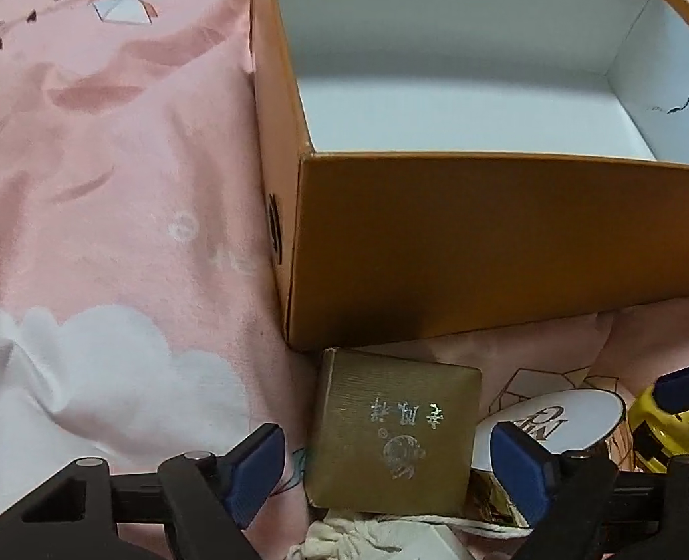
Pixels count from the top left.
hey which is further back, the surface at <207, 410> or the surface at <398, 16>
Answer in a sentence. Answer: Of the surface at <207, 410> and the surface at <398, 16>, the camera is farther from the surface at <398, 16>.
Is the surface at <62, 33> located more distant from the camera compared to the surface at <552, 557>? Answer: yes
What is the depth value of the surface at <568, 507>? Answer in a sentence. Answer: The surface at <568, 507> is at a depth of 0.073 metres.
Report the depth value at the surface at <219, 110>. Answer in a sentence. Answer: The surface at <219, 110> sits 0.262 metres from the camera.
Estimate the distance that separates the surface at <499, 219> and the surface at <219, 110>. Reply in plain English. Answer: Straight-line distance, the surface at <499, 219> to the surface at <219, 110>: 0.181 metres.
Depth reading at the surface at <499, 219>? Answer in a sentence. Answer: The estimated depth of the surface at <499, 219> from the camera is 0.147 metres.
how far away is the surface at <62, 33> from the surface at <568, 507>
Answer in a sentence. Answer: distance from the surface at <568, 507> to the surface at <62, 33> is roughly 0.439 metres
